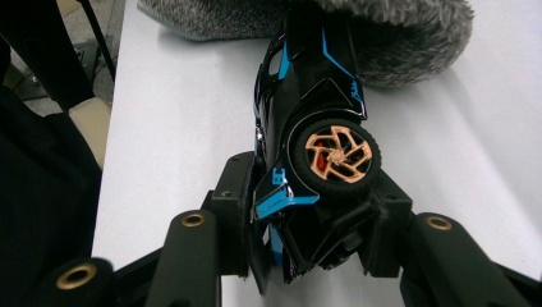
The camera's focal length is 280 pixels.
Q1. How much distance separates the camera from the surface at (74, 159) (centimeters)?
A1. roughly 24.5 cm

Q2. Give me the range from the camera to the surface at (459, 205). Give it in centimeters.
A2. roughly 12.8 cm

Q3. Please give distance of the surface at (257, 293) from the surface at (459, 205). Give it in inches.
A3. roughly 3.9 in

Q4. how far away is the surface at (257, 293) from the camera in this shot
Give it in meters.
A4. roughly 0.113 m

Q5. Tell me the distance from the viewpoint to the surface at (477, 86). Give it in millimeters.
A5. roughly 163 mm

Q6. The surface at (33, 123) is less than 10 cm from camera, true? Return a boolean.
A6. false

